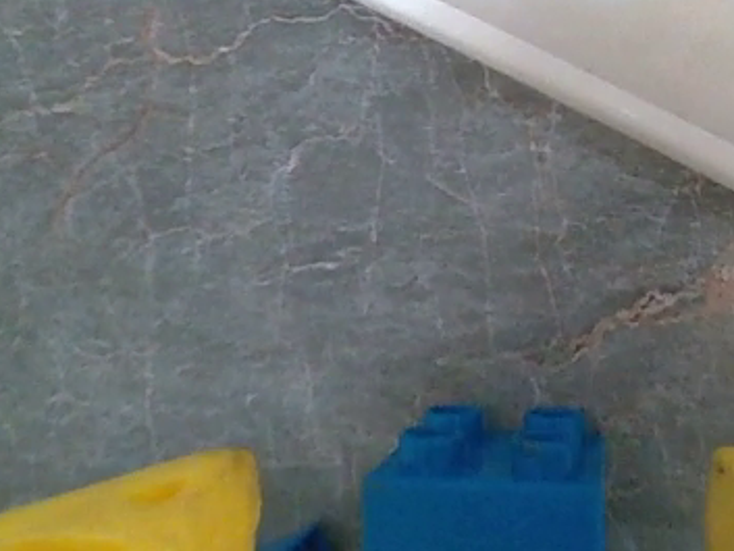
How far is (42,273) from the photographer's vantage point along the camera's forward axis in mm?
163

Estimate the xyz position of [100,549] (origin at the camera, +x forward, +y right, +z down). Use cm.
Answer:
(7.6, -2.2, 2.3)

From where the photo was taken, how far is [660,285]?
130mm

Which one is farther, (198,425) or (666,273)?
(198,425)

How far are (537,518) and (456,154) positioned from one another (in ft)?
0.203

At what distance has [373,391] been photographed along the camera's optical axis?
145 mm

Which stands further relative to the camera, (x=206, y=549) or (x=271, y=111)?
(x=271, y=111)

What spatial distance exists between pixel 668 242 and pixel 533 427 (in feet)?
0.123

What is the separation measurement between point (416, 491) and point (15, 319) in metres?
0.093

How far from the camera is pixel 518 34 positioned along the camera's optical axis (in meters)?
0.102

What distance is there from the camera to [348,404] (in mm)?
146

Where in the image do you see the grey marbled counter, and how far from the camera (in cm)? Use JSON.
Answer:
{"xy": [57, 107], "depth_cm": 16.2}

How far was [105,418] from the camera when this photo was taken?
0.160 metres

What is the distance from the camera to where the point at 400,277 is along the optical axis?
5.62 inches

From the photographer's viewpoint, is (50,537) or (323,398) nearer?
(50,537)

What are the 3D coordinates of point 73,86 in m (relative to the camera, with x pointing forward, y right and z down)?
(0.160, -0.055, -0.036)

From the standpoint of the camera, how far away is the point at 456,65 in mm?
139

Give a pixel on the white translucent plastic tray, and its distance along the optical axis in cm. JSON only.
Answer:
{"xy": [639, 23], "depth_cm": 9.2}
